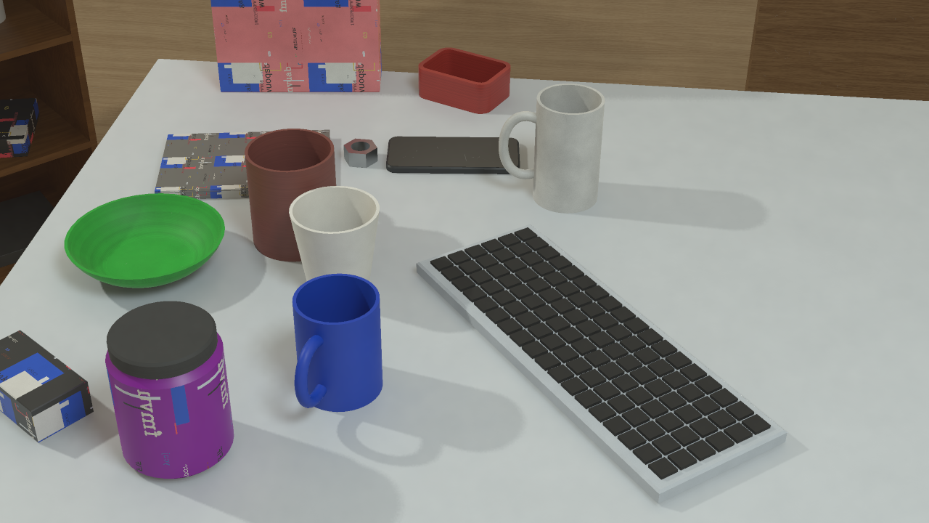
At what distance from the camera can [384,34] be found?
3249 millimetres

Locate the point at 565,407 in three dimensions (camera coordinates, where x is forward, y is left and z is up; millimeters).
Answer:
(1055, -82, -119)

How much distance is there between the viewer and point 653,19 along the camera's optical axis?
3.335 meters

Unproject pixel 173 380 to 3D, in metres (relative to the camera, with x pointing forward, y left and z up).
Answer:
(0.941, 0.211, -0.087)

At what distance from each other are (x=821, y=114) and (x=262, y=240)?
0.675m

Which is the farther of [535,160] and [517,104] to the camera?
[517,104]

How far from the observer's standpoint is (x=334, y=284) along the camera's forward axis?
1.071m

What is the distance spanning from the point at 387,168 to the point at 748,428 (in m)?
0.521

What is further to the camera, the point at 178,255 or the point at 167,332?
the point at 178,255

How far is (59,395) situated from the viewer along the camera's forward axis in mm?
1025

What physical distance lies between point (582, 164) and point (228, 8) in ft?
1.536

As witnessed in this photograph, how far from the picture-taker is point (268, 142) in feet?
4.098

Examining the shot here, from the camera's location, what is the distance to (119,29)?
3261mm

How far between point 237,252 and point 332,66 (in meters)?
0.347

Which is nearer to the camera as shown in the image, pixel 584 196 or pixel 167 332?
pixel 167 332

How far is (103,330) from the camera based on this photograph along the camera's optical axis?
1.150 m

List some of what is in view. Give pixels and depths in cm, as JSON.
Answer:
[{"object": "nut", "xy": [361, 152], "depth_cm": 138.1}, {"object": "jar", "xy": [169, 389], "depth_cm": 94.0}]

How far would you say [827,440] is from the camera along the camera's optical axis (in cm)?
103.8
